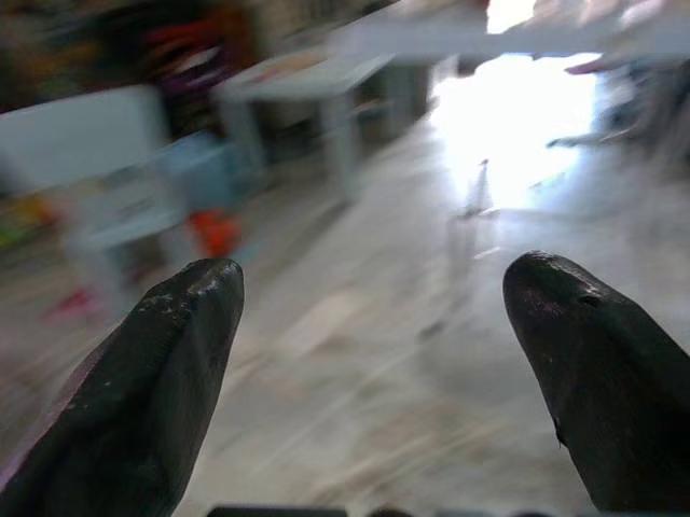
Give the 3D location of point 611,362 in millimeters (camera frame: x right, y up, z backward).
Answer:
(40, -16, -66)

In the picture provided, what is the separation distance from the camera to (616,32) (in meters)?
0.571

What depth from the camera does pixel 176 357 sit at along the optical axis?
65mm

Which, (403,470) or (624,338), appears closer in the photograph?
(624,338)

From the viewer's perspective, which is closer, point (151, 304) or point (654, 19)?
point (151, 304)

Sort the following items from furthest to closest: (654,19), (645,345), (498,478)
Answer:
(498,478)
(654,19)
(645,345)

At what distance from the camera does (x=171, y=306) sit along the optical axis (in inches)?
2.81

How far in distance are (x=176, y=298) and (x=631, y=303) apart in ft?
0.252

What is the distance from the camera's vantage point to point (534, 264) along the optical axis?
94 mm

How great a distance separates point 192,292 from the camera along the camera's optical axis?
0.075 metres

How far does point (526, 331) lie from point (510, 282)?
0.044 feet

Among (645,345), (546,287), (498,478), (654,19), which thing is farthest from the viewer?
(498,478)

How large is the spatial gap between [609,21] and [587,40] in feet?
0.108

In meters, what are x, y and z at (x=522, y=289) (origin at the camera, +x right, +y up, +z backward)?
(0.038, -0.007, -0.096)

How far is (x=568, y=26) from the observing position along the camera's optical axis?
23.14 inches

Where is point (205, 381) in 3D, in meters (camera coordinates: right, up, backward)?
(-0.026, -0.022, -0.078)

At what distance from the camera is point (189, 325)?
7.0 cm

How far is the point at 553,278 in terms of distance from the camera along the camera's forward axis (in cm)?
8.7

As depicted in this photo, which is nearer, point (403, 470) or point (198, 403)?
point (198, 403)

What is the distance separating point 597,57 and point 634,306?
0.664 metres

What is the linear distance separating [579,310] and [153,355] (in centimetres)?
6.9

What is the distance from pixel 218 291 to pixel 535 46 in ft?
2.200

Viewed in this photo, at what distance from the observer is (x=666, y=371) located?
0.197 ft
